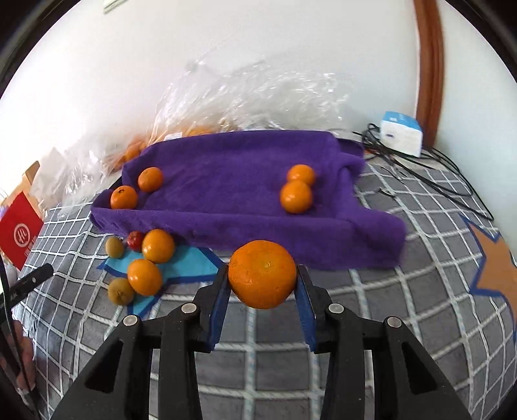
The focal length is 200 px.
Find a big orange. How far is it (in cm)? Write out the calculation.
Location: (262, 268)
Edges: (228, 274), (296, 274)
Span in the image = 296 - 228 = 68 px
Real span ≈ 3.6 cm
Distance = focal length × real span / span in the image = 200 × 3.6 / 68 = 10.6 cm
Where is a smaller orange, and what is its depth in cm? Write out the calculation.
Location: (295, 194)
Edges: (279, 198), (312, 195)
Span in the image = √((312 - 279)² + (198 - 195)²) = 33 px
Real span ≈ 3.2 cm
Distance = focal length × real span / span in the image = 200 × 3.2 / 33 = 19.4 cm
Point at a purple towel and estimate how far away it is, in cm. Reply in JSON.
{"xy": [218, 196], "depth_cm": 23.8}
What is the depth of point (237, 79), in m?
0.345
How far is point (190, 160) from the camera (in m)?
0.322
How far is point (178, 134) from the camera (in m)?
0.357
